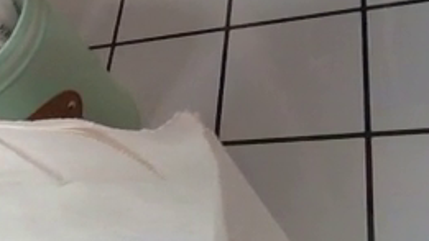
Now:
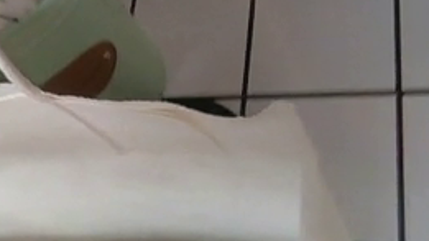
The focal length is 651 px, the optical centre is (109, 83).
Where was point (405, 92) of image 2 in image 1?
[374, 133]
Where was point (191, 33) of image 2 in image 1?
[165, 82]
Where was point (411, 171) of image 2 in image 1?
[381, 214]
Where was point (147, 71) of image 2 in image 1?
[118, 120]
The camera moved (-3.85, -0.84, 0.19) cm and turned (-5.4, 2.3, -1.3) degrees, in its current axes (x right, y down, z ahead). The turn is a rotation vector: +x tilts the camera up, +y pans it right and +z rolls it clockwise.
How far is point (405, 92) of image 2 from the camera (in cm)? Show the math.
In image 1: (374, 133)
Lens distortion: small
Without the rotation = (374, 133) rotated by (5.4, -2.3, 1.3) degrees = (343, 77)
Parallax in x = 343 − 405 = -62 px
Pixels from centre = 343 − 109 = 234 px
Depth = (focal length × move right − pixels from centre × move ahead) ÷ parallax = (651 × (-3.85) − 234 × 0.19) ÷ (-62) = (-2506.35 − 44.46) ÷ (-62) = -2550.81 ÷ (-62) = 41.1 cm
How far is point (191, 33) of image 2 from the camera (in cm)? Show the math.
In image 1: (165, 82)
Lens distortion: small
Without the rotation = (165, 82) rotated by (5.4, -2.3, 1.3) degrees = (140, 22)
Parallax in x = 140 − 191 = -51 px
Pixels from centre = 140 − 109 = 31 px
Depth = (focal length × move right − pixels from centre × move ahead) ÷ parallax = (651 × (-3.85) − 31 × 0.19) ÷ (-51) = (-2506.35 − 5.89) ÷ (-51) = -2512.24 ÷ (-51) = 49.3 cm
